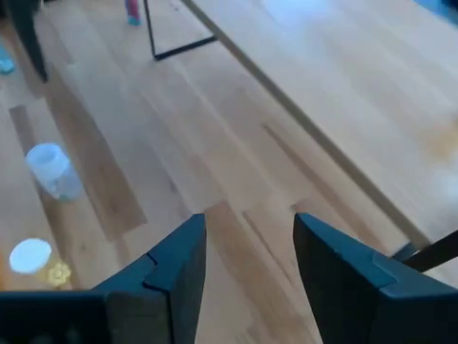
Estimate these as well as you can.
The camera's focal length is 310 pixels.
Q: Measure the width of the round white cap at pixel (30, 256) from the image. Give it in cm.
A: 2.8 cm or so.
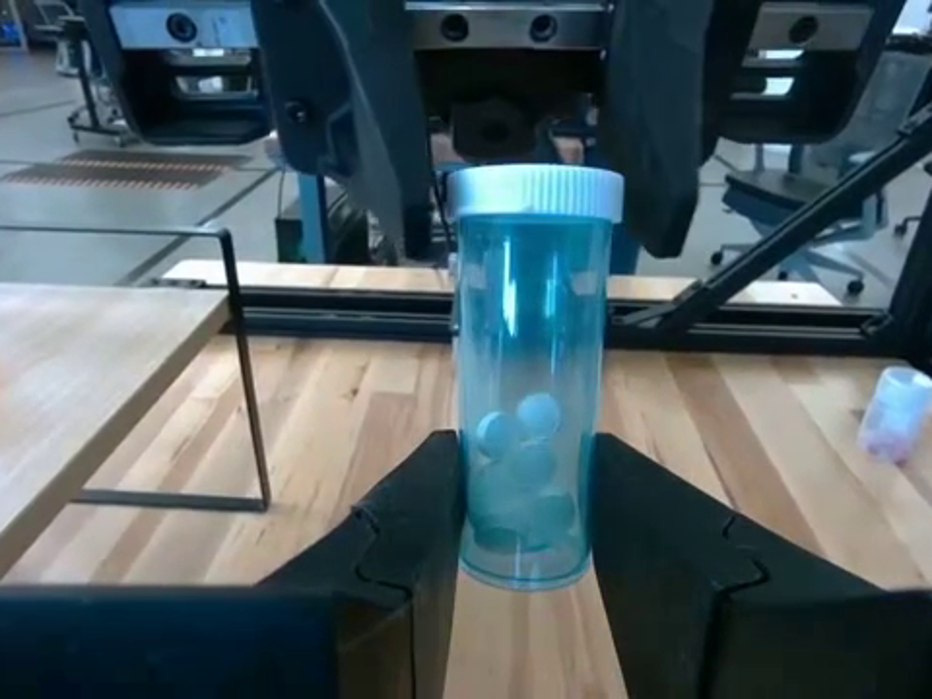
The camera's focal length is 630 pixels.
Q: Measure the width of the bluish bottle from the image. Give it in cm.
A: 2.2 cm or so.
